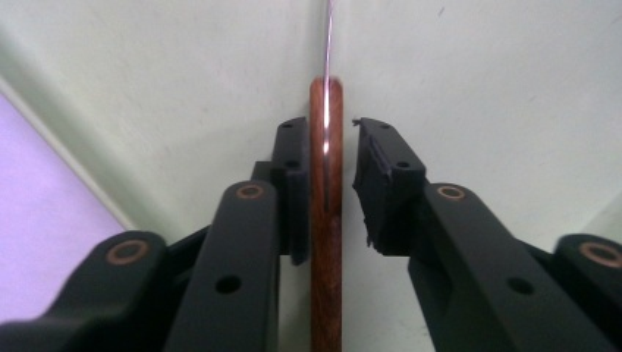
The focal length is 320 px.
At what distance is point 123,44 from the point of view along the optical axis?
0.100 meters

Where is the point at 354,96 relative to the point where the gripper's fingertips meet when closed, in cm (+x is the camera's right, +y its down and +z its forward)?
(1.1, -2.5, 0.8)

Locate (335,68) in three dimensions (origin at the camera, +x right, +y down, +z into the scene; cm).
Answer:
(0.9, -3.9, 11.4)

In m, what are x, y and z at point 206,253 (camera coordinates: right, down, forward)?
(-0.019, 0.014, 0.056)

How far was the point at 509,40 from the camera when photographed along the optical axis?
0.129 meters

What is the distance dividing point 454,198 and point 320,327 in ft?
0.188

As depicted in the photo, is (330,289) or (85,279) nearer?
(85,279)

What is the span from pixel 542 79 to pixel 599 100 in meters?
0.031

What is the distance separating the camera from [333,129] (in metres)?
0.095

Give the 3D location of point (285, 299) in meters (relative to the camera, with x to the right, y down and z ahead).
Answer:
(-0.009, 0.044, 0.113)

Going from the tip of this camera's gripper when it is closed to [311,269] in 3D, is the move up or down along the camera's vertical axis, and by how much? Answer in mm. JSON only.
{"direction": "down", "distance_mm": 33}

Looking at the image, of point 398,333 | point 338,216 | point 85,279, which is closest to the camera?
point 85,279

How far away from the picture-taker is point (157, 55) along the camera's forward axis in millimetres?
102

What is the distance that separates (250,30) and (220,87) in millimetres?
22

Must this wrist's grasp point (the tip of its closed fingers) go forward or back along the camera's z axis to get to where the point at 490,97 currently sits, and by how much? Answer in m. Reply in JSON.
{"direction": "forward", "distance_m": 0.020}

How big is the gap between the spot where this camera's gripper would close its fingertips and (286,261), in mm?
38

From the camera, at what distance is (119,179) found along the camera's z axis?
0.325ft

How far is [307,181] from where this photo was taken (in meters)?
0.075

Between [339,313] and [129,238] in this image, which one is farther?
[339,313]

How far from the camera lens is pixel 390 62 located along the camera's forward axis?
0.118 metres

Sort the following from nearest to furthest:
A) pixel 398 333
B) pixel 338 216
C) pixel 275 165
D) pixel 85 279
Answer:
pixel 85 279
pixel 275 165
pixel 338 216
pixel 398 333

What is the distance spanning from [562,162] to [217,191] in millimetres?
143

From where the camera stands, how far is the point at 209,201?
107mm

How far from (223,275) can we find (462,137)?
10.9cm

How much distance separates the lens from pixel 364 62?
11.6 centimetres

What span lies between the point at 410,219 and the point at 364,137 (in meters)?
0.028
